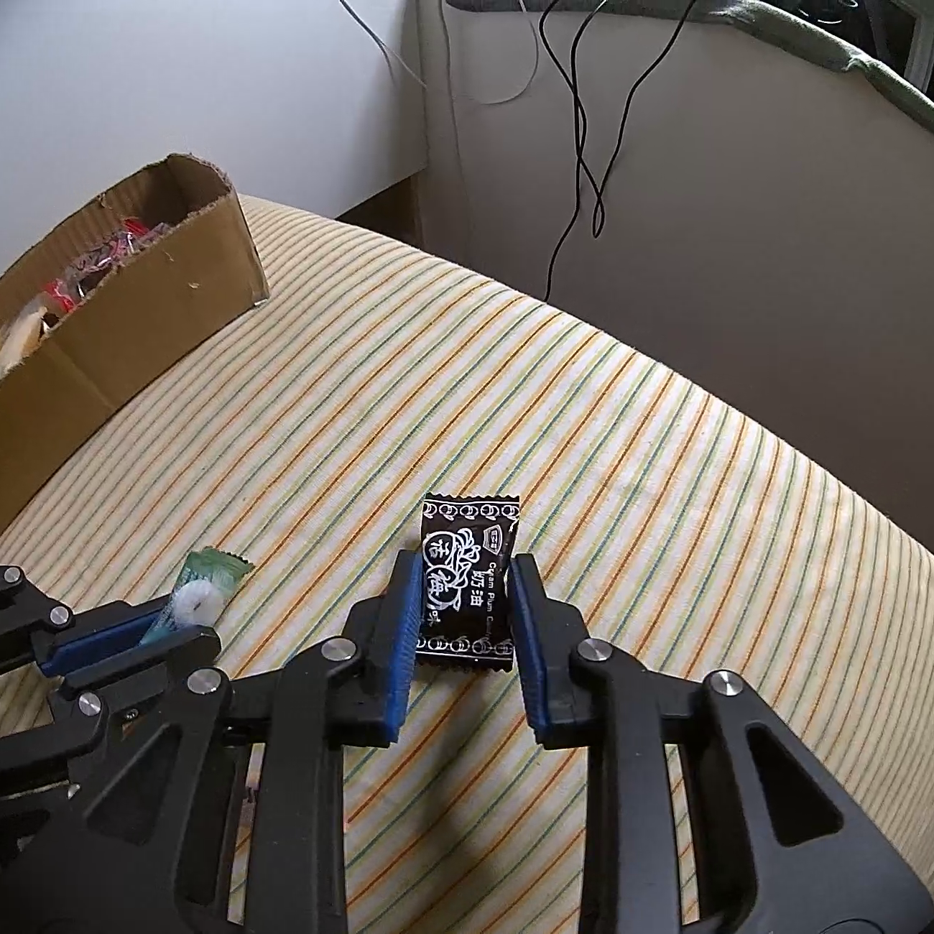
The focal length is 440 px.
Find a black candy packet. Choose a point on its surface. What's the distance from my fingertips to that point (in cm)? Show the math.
Where the fingertips would meet: at (462, 577), depth ≈ 12.9 cm
Black candy packet: at (467, 532), depth ≈ 12.2 cm
Ahead = object depth − fingertip depth = 12.2 − 12.9 = -0.7 cm
Right of the fingertips ≈ 0.1 cm
Down from the fingertips ≈ -1.5 cm
Straight-line distance = √(ahead² + right² + down²) = √((-0.7)² + 0.1² + (-1.5)²) = 1.7 cm
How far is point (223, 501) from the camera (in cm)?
14.6
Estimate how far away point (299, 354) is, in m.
0.18
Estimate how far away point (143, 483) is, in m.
0.15
